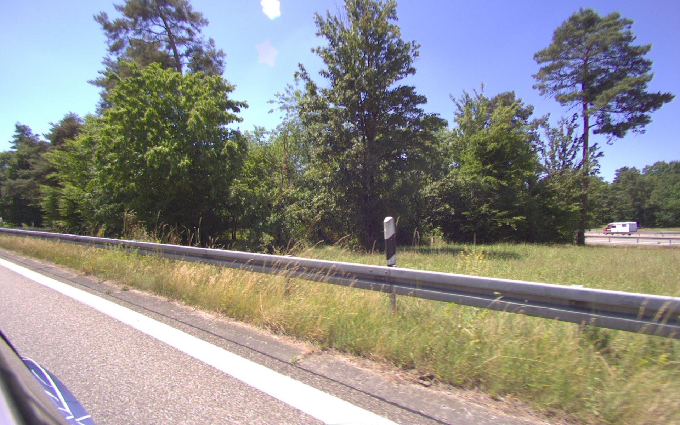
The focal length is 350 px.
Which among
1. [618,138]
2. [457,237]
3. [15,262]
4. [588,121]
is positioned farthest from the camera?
[588,121]

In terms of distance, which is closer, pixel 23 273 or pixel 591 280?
pixel 591 280

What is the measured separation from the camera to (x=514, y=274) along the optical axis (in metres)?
8.11

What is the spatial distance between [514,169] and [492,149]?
217cm

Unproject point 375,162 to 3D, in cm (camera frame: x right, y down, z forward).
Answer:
(152, -176, 1318)

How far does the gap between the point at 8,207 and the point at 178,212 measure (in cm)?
6737

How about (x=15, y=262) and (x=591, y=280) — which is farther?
(x=15, y=262)

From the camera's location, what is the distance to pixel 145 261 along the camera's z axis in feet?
27.5

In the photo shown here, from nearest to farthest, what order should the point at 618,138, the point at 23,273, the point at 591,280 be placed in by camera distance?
the point at 591,280
the point at 23,273
the point at 618,138

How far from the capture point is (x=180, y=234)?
538 inches

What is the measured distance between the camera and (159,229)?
13373mm

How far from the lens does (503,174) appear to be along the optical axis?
20.4m

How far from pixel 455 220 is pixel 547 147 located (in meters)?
13.3

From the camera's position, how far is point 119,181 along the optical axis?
14.8 meters

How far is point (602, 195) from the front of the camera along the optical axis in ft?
95.1

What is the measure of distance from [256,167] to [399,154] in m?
6.19

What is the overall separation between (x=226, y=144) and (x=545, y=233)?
1924 cm

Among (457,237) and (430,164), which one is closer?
(430,164)

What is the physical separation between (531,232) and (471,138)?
22.4ft

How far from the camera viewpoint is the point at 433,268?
899 centimetres

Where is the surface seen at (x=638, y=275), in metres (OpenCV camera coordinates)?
(6.05, 1.24, 7.04)

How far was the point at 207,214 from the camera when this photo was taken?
47.3 feet

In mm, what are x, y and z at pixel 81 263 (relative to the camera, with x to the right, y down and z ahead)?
(-6675, 1335, 9318)
